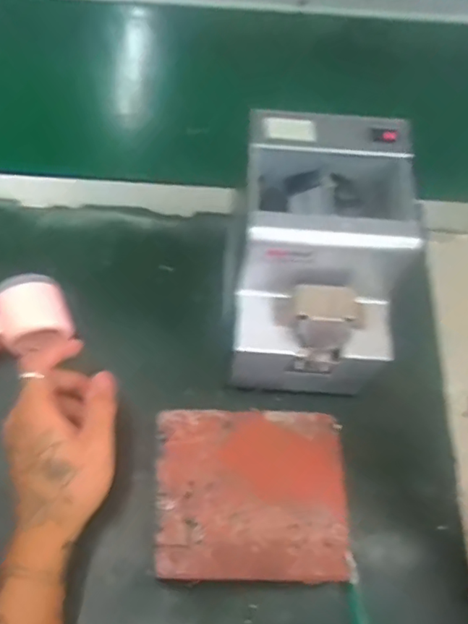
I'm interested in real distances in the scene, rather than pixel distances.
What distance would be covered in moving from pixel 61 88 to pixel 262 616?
3.762 ft

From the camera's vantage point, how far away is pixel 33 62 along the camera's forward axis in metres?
1.154

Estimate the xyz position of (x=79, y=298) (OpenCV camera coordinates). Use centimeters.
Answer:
(-15.2, -1.1, 52.4)

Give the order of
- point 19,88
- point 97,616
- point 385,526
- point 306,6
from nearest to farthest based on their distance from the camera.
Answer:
point 97,616
point 385,526
point 306,6
point 19,88

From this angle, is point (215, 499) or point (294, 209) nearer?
point (215, 499)

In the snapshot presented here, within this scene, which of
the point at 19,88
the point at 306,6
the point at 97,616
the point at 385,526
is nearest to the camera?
the point at 97,616

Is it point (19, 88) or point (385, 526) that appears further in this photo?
point (19, 88)

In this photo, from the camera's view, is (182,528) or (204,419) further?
(204,419)

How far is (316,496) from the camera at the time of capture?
0.398m

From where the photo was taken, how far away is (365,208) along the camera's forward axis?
46.4 cm

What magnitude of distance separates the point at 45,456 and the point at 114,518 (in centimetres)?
10.0

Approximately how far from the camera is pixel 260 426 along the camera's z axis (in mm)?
417

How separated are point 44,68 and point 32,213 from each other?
0.775 meters

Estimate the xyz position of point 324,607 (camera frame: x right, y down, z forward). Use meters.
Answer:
(0.072, 0.234, 0.401)

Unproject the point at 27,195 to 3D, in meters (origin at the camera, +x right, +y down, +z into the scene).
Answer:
(-0.218, -0.119, 0.569)

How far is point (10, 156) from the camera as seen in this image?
4.426 ft

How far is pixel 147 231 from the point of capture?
0.529 meters

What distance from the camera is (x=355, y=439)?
1.556 ft

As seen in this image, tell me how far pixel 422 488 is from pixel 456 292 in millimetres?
273

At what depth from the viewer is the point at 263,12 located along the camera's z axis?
81.1 centimetres

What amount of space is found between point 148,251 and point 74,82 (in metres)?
0.817

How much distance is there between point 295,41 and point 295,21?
40mm

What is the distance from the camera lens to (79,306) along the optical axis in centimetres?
52.3
